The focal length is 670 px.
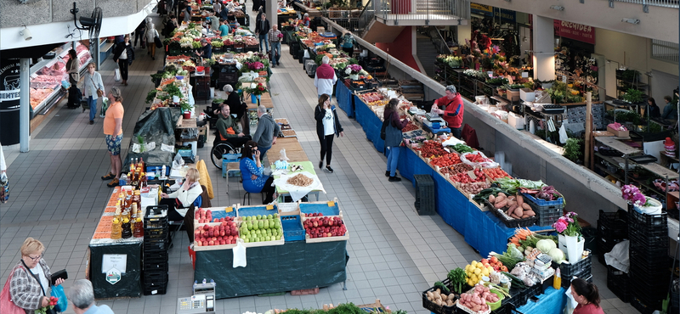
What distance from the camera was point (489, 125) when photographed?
13859 mm

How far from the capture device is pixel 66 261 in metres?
9.75

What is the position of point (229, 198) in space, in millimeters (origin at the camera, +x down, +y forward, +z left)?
(755, 12328, 2015)

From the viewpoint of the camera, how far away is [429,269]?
9.49 m

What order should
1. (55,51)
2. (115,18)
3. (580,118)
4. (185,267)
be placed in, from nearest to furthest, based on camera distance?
(185,267), (115,18), (580,118), (55,51)

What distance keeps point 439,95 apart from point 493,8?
12.2 m

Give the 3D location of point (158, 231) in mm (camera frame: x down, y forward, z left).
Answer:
(945, 8555, 2305)

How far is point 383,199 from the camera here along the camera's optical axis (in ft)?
40.3

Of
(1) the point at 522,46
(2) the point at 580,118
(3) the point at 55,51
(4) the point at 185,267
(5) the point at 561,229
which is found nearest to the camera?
(5) the point at 561,229

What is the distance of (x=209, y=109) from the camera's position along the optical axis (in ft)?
56.7

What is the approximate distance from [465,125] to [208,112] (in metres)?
6.59

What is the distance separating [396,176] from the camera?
43.9 ft

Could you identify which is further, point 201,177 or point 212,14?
point 212,14

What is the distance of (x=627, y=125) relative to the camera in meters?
13.9

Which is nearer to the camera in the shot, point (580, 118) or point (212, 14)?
point (580, 118)

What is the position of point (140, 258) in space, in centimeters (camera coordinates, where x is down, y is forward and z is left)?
(131, 868, 257)

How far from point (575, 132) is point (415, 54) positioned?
42.7 ft

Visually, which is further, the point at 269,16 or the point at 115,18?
the point at 269,16

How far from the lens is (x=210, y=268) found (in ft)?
28.0

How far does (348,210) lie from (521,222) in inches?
139

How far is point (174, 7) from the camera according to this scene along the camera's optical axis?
44.5m

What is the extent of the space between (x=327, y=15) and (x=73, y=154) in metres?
22.8

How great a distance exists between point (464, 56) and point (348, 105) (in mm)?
7885
